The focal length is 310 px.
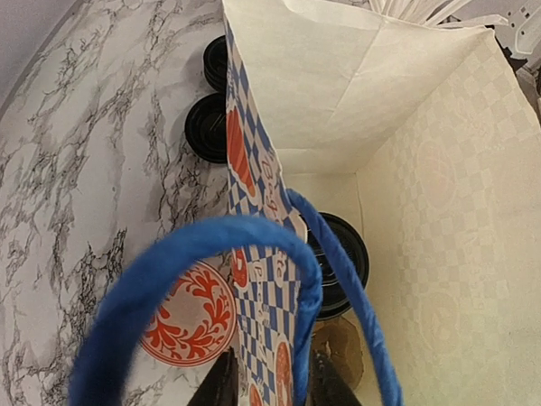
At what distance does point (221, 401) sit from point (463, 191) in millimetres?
199

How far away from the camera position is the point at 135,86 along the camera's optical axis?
0.40 m

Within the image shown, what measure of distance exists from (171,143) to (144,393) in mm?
325

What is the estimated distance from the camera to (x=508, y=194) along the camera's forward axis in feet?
0.47

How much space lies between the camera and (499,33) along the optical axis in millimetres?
297

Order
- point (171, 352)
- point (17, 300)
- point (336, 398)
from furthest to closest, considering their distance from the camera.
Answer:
point (17, 300), point (171, 352), point (336, 398)

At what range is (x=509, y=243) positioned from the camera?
0.14 metres

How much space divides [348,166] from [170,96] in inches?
10.22

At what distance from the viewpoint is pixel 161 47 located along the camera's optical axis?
1.361 feet

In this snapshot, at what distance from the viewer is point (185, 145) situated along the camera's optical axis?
38.2 cm

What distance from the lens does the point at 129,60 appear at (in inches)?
15.96

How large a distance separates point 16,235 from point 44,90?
9.36 inches

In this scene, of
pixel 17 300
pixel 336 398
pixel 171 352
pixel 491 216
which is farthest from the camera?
pixel 17 300

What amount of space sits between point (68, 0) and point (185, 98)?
0.39m

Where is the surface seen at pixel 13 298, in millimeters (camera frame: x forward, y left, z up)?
(312, 366, -134)

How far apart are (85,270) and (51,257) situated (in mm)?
58

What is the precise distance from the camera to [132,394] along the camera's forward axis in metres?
0.30

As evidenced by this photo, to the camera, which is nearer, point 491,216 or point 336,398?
point 336,398

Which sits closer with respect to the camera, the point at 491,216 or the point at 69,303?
the point at 491,216

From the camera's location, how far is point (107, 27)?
0.42 m

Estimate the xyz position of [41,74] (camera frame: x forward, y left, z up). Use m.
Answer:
(0.390, 0.392, 0.222)

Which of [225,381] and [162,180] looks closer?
[225,381]

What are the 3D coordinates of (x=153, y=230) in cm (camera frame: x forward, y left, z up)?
(35.5, 14.4, -3.4)
